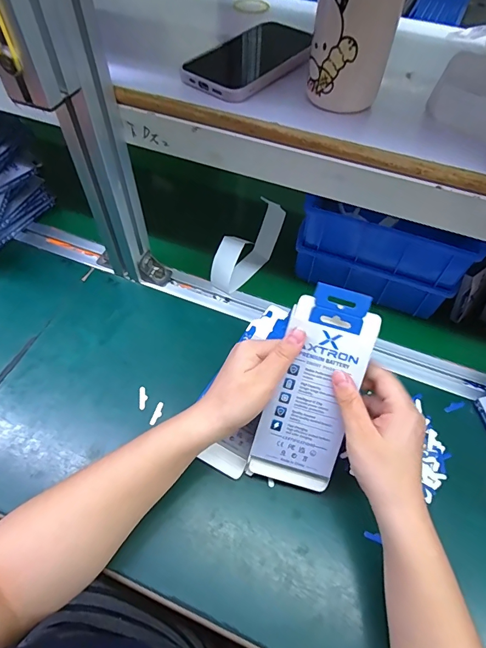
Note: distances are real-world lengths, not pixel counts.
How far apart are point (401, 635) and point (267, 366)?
8.83 inches

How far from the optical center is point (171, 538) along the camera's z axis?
0.365 meters

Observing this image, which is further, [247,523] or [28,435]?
[28,435]

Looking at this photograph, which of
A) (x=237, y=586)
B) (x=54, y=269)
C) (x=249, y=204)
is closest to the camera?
(x=237, y=586)

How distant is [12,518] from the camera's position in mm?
323

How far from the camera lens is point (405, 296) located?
485 mm

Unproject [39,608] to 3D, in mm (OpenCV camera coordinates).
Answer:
(-159, 223, 307)

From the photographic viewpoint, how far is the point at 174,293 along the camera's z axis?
0.527m

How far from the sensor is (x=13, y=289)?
0.518 m

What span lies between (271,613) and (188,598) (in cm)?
7.3

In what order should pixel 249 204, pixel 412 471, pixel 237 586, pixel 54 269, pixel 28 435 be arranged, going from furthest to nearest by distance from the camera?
1. pixel 249 204
2. pixel 54 269
3. pixel 28 435
4. pixel 237 586
5. pixel 412 471

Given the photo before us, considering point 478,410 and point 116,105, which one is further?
point 478,410

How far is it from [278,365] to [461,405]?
24.8 centimetres

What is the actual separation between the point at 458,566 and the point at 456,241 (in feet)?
1.040

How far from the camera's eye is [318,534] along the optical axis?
372 millimetres

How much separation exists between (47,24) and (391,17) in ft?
0.827

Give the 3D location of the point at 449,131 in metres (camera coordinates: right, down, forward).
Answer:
(0.177, -0.165, 0.336)

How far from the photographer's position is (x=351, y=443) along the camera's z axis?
327 millimetres

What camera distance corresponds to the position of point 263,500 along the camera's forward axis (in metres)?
0.387

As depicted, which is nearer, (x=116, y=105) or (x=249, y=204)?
(x=116, y=105)

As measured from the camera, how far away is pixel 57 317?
49.6 centimetres

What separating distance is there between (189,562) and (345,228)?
384 mm

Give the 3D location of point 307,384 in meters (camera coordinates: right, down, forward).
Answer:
(0.058, 0.054, 0.355)
